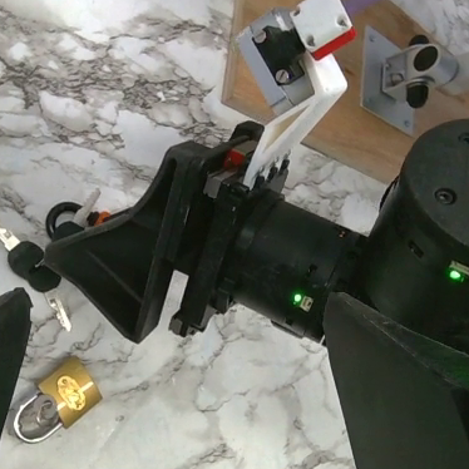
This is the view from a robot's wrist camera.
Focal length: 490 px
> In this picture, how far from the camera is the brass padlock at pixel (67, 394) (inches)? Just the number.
12.5
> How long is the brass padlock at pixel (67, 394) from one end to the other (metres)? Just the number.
0.057
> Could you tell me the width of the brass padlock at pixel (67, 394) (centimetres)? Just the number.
3.4
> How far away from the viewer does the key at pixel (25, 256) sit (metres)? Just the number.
0.311
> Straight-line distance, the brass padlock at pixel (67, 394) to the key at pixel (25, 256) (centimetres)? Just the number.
9.3
